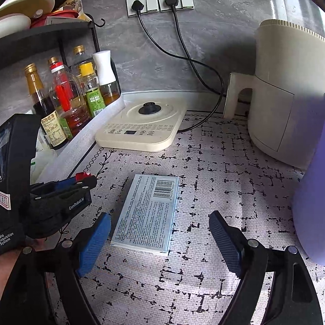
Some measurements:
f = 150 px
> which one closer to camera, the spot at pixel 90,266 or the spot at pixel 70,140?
spot at pixel 90,266
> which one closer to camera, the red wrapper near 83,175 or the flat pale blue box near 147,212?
flat pale blue box
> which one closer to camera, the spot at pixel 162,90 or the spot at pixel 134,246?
spot at pixel 134,246
